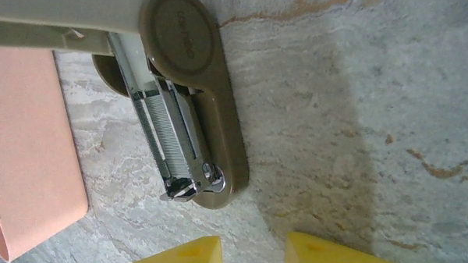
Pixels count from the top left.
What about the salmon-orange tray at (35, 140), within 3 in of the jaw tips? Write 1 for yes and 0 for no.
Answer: 0
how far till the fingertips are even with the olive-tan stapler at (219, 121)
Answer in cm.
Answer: 1.3 cm in the pointing direction.
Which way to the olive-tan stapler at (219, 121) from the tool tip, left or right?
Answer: Left, judging by the image.
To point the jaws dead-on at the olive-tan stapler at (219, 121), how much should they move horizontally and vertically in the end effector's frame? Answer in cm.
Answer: It's 1.0 cm left and 3.7 cm up.
